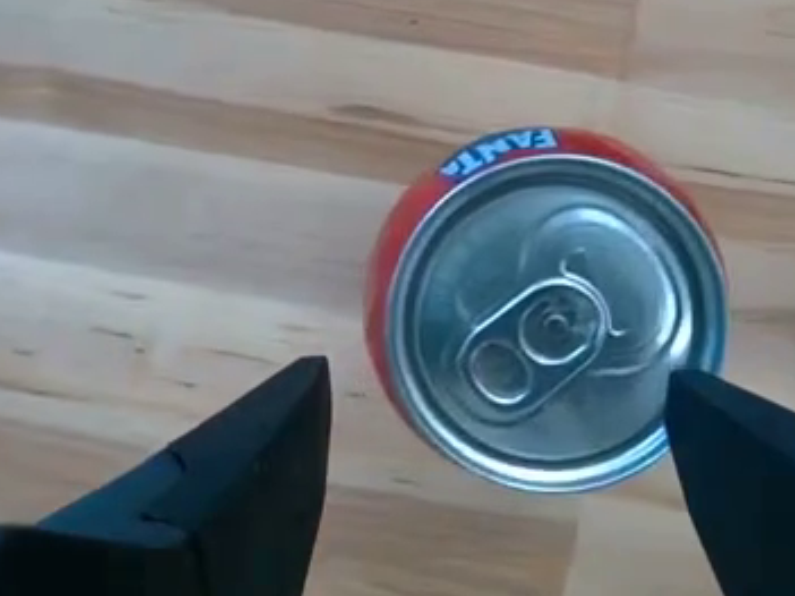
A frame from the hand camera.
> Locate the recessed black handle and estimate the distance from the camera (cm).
The camera can't see the recessed black handle from here.
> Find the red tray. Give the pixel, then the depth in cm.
There isn't a red tray in this view.
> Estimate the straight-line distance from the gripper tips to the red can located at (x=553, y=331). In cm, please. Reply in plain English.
Distance from the fingertips to the red can located at (x=553, y=331): 2.6 cm.
